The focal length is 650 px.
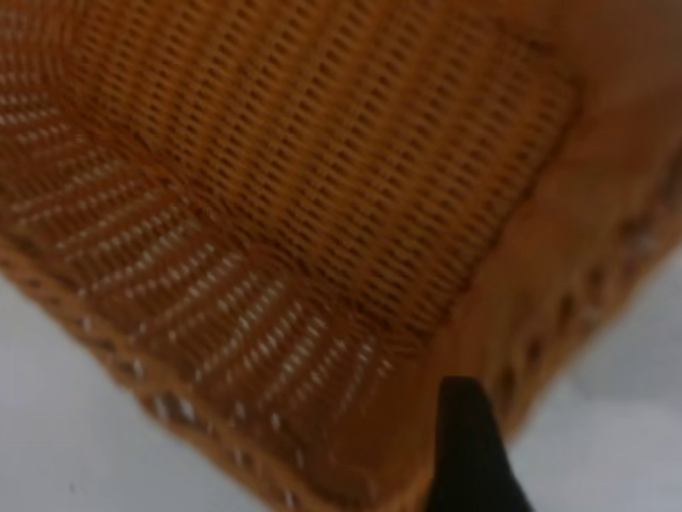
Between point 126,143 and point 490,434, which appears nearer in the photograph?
point 490,434

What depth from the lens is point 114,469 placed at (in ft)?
1.109

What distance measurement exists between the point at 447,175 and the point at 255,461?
12.7 centimetres

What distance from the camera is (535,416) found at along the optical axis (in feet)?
0.830

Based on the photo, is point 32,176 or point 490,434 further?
point 32,176

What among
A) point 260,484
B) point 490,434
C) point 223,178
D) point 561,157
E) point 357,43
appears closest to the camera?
point 490,434

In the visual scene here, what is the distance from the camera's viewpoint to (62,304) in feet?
0.745

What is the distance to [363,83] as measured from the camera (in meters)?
0.259

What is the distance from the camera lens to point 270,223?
0.281 meters

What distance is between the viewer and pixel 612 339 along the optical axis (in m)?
0.240

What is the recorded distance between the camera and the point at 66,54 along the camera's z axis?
0.305 metres

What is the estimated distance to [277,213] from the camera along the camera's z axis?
0.915 feet

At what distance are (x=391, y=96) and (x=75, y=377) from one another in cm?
21.9

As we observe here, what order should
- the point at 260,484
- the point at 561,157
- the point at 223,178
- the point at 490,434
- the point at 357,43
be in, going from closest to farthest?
1. the point at 490,434
2. the point at 260,484
3. the point at 561,157
4. the point at 357,43
5. the point at 223,178

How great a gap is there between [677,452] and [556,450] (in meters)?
0.041

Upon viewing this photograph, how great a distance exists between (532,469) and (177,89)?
0.219 m

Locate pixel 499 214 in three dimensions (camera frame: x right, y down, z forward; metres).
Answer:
(0.062, -0.018, 0.245)

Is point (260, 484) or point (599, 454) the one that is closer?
point (260, 484)

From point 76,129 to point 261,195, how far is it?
95mm

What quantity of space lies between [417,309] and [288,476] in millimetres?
91

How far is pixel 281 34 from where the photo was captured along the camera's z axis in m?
0.270

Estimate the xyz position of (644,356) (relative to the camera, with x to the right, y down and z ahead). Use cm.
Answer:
(11.2, 3.4, 23.6)

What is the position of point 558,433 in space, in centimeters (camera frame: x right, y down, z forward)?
(8.6, 6.6, 25.0)
